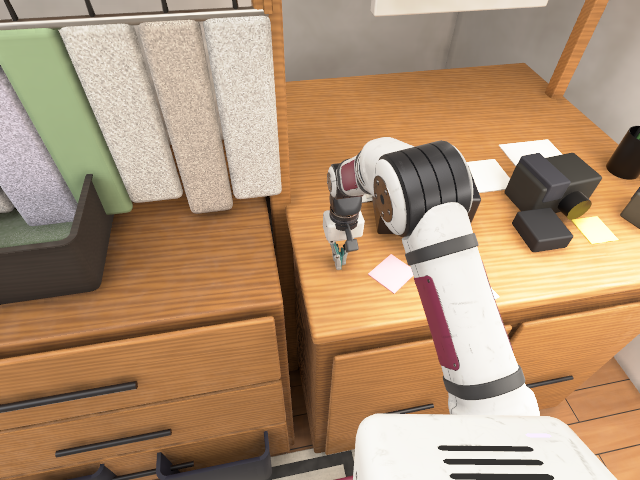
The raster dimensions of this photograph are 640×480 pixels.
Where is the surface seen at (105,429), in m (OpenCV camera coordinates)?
(-0.612, 0.541, 1.199)

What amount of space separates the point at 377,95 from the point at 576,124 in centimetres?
70.8

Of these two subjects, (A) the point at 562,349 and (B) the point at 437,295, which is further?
(A) the point at 562,349

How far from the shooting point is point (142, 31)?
0.776 metres

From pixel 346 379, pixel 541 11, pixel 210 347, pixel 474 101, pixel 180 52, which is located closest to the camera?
pixel 180 52

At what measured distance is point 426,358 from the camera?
1.159 meters

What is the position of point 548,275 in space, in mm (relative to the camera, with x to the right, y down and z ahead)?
(556, 86, 1021)

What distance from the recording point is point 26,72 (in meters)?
0.786

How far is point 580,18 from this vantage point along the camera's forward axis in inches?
55.56

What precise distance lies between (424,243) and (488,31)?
8.982ft

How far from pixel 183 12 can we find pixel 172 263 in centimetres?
55.0

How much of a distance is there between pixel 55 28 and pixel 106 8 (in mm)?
359

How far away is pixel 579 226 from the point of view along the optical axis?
1.130 meters

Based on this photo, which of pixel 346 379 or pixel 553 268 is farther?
pixel 346 379

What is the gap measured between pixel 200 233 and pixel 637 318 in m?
1.291

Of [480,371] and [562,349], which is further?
[562,349]

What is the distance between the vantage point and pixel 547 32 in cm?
216.6

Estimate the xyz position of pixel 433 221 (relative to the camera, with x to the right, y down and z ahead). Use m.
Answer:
(0.123, -0.020, 0.455)

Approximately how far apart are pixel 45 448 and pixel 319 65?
275.0cm

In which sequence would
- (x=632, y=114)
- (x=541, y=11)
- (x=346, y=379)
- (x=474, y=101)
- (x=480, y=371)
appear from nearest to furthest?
(x=480, y=371) → (x=346, y=379) → (x=474, y=101) → (x=632, y=114) → (x=541, y=11)

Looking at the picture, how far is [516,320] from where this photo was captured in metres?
1.151

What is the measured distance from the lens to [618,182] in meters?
1.265

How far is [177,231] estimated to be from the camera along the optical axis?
1.098 metres
